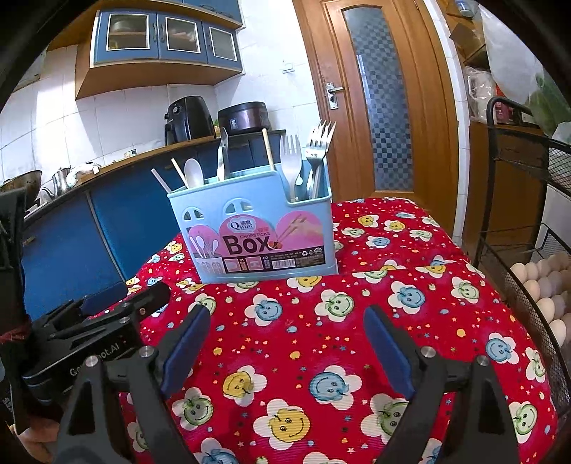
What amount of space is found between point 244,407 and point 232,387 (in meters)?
0.022

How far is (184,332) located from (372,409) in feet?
0.416

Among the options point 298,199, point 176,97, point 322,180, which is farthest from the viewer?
point 176,97

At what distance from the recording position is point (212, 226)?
0.779ft

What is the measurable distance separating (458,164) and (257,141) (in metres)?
1.205

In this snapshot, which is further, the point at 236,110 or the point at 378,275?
the point at 236,110

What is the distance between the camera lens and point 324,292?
223 millimetres

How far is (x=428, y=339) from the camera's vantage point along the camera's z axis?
14.2 centimetres

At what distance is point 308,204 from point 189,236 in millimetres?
149

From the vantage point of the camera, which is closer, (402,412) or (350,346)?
(402,412)

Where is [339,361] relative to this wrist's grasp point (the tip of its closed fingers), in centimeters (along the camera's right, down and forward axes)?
(4.1, 5.4, 2.4)

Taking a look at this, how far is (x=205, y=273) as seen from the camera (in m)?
0.277

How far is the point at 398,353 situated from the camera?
7.0cm

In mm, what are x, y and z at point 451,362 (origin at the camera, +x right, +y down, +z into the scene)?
(66, 45, 60)

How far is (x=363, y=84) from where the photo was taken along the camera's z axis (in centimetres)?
95.8

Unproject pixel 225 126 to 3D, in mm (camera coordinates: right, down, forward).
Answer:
(-365, -732, 1140)

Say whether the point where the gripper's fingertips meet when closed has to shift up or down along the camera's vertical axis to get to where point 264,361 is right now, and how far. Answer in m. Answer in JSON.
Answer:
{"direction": "down", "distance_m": 0.060}

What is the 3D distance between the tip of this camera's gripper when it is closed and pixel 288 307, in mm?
95

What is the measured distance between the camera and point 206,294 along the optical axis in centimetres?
24.6

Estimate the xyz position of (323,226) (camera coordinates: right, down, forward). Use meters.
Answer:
(0.040, -0.023, 0.229)

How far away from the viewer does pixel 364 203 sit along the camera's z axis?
0.416 m

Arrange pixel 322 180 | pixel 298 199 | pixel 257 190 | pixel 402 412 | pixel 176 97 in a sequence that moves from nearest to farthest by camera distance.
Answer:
pixel 402 412
pixel 257 190
pixel 322 180
pixel 298 199
pixel 176 97

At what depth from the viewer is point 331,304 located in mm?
210

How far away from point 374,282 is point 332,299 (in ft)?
0.157

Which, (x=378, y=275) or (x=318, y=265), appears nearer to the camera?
(x=378, y=275)

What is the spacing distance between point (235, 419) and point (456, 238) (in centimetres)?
156.9

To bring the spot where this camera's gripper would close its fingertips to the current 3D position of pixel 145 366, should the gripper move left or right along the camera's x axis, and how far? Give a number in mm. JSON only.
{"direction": "left", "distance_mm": 51}
